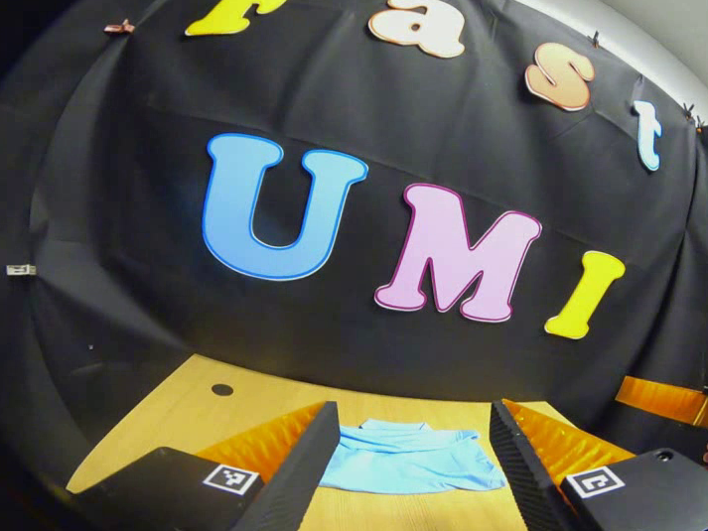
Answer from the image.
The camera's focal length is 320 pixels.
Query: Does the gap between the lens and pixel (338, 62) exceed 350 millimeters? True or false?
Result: true
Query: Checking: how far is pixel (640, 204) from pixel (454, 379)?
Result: 836 millimeters
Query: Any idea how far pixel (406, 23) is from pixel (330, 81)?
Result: 270 millimeters
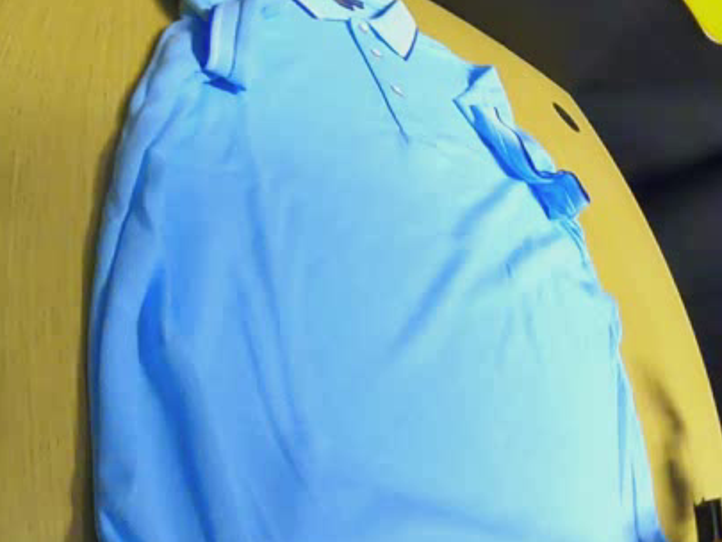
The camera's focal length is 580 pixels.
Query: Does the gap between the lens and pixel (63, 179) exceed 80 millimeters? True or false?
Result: true
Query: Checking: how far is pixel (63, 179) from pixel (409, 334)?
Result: 150 millimeters
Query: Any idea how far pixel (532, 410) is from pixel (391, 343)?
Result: 102 millimeters
